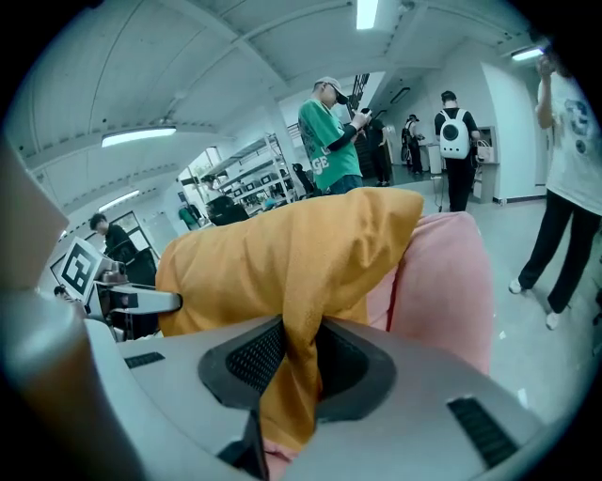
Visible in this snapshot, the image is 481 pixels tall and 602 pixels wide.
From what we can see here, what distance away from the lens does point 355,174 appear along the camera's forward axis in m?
0.889

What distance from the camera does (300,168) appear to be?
2.483m

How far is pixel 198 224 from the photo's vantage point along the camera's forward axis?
498.1cm

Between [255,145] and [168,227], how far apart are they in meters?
4.301

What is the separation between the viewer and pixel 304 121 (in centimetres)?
77.0

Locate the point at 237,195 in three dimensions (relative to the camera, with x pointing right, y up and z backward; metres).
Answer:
(-1.394, 1.074, -2.888)

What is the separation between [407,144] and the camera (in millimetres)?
2805

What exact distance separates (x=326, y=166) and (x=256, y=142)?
6.745 ft

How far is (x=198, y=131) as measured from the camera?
2.040 metres

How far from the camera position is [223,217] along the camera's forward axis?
136.6cm

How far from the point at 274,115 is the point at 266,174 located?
4.031 feet

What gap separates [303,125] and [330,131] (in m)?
0.225

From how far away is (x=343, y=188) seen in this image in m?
0.937

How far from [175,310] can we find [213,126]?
4.002m

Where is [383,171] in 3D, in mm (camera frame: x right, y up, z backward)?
(1755, 1555, -2571)

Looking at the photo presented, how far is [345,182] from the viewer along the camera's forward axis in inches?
35.89

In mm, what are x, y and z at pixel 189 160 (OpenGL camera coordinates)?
(-3111, 2365, -3017)
